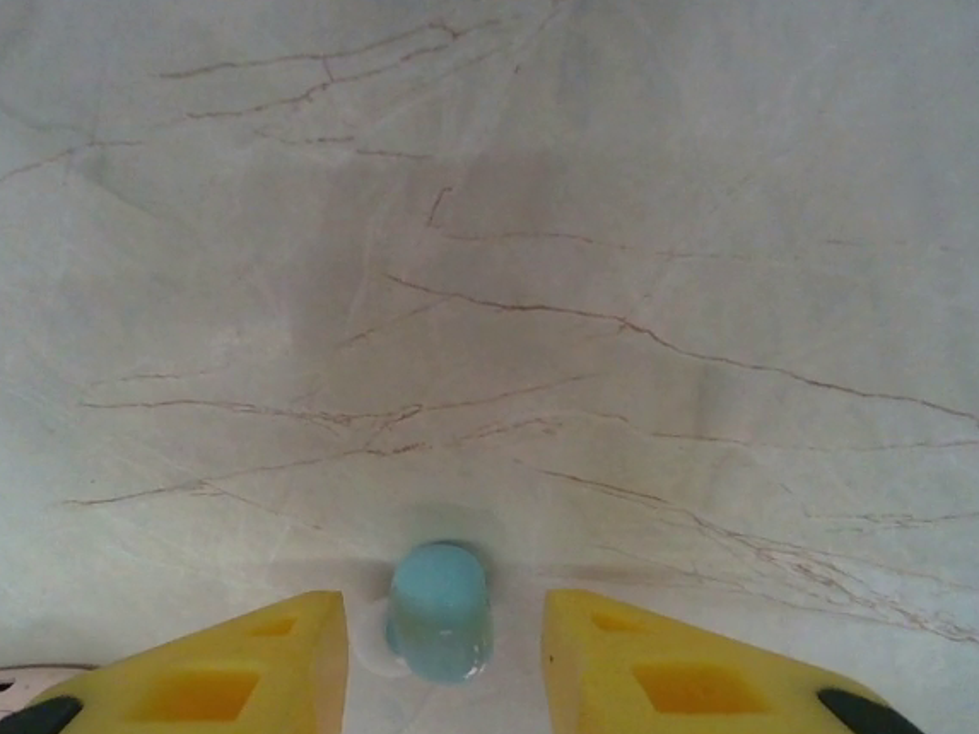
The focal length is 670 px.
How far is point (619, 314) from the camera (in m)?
0.077
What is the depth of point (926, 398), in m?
0.078
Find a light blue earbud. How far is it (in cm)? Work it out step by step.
Pixel: (439, 606)
Endpoints: (438, 541), (438, 681)
Apparent size = 681 - 541 = 140 px
Real size ≈ 1.9 cm
Distance = focal length × real size / apparent size = 670 × 1.9 / 140 = 9.1 cm
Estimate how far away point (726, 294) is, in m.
0.074
